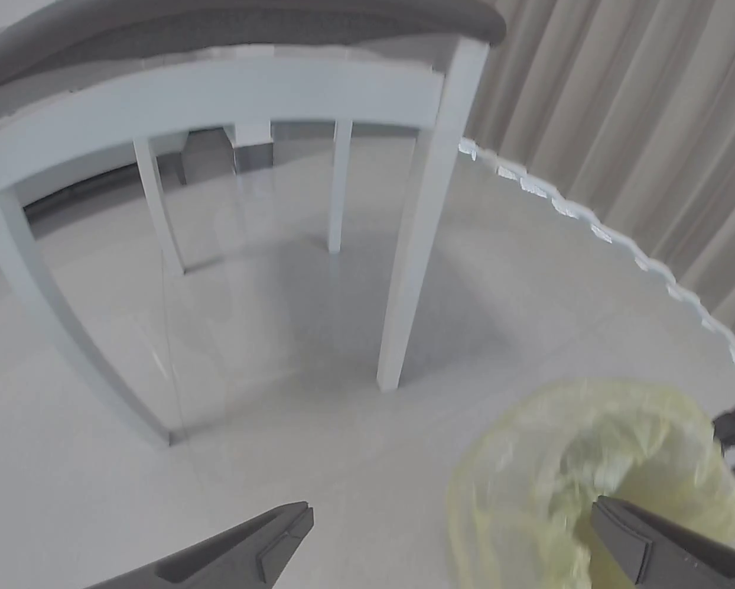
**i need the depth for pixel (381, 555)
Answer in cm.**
Roughly 27.3 centimetres.

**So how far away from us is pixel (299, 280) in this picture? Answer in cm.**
Roughly 63.5 centimetres.

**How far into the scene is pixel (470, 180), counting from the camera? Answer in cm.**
Roughly 124.9 centimetres.

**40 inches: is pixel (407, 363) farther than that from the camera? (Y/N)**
N.

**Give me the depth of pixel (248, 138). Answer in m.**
Roughly 1.018 metres.

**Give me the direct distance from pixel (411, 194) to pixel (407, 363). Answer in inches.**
Roughly 11.6 inches.

